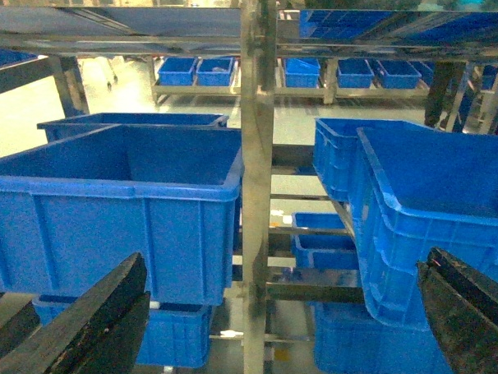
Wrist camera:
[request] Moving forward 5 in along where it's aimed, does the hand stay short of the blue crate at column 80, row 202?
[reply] yep
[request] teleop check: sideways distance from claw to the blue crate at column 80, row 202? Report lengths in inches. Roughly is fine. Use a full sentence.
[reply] To line the gripper up with the blue crate at column 80, row 202, it needs to move 9 in left.
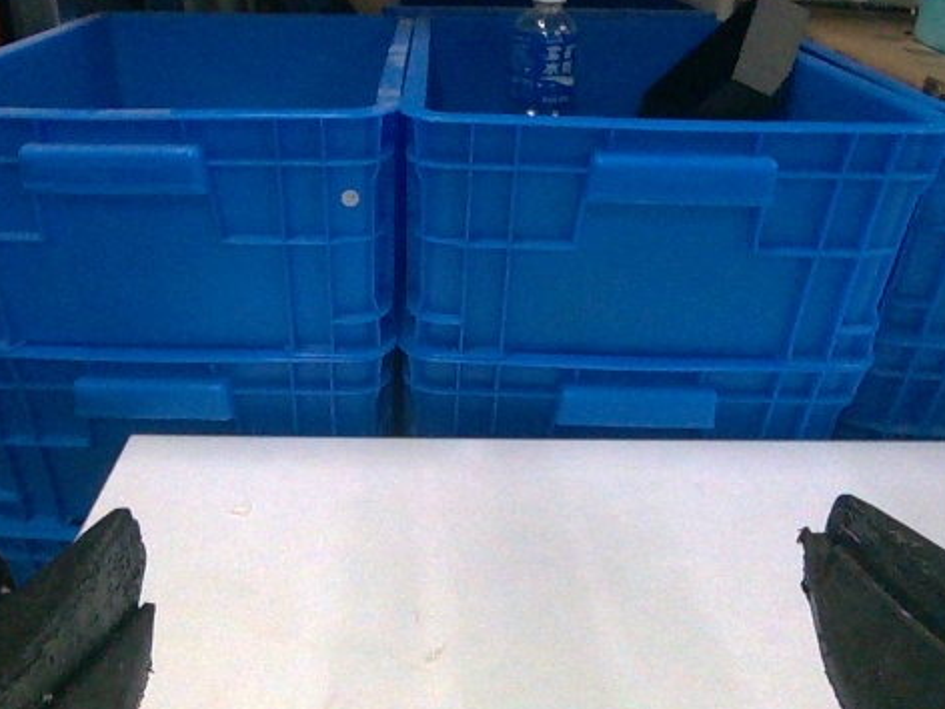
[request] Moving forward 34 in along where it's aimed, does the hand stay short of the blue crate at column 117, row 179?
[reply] nope
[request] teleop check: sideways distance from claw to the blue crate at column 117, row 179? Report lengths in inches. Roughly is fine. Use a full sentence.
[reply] To line the gripper up with the blue crate at column 117, row 179, it needs to move 7 in left.
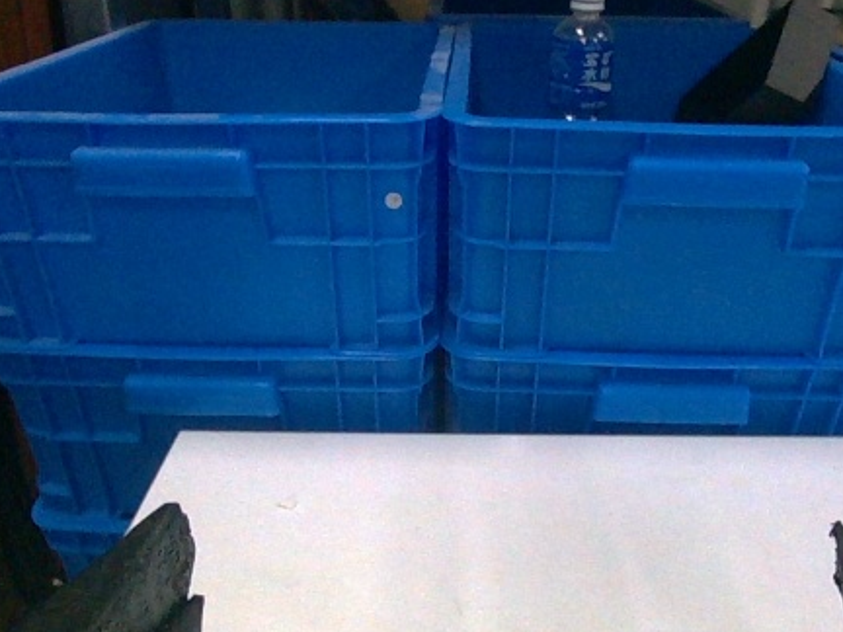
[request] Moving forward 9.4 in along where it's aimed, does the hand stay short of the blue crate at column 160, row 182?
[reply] yep
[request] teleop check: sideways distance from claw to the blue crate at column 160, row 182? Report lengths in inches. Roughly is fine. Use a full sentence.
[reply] To line the gripper up with the blue crate at column 160, row 182, it needs to move 7 in left.
